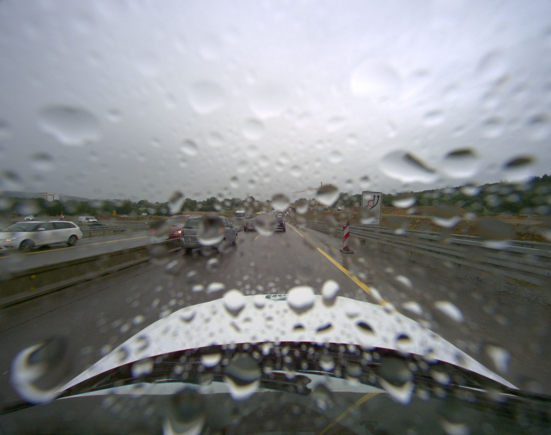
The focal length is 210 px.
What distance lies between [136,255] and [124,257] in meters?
0.62

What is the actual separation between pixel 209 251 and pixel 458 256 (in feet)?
25.4

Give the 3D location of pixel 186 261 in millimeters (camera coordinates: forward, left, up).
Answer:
(7583, 3416, -1661)

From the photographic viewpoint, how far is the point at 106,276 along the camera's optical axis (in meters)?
5.49

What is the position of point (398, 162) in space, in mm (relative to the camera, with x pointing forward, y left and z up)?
(11744, -6784, 3013)

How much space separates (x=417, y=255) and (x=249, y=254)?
268 inches

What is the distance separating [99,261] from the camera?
5.49 metres

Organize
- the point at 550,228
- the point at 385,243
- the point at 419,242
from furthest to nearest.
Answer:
the point at 550,228 > the point at 385,243 > the point at 419,242

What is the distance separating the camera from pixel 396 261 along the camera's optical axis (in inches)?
278

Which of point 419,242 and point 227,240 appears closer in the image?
point 419,242

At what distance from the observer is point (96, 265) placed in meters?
5.37

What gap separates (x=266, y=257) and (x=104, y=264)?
191 inches

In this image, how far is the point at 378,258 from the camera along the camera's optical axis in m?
8.61

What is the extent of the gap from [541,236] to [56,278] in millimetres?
18144

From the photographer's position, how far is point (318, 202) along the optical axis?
9.34 meters

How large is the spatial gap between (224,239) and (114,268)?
11.4ft

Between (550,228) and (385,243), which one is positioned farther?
(550,228)

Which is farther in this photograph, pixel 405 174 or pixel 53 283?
pixel 405 174

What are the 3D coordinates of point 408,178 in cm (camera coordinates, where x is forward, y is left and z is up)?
(1161, -724, 210)

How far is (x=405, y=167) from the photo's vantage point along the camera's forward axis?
11642 mm

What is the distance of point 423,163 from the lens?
1115cm

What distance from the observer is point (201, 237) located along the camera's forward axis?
26.0 feet

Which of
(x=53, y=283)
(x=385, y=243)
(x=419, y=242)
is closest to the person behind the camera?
(x=53, y=283)
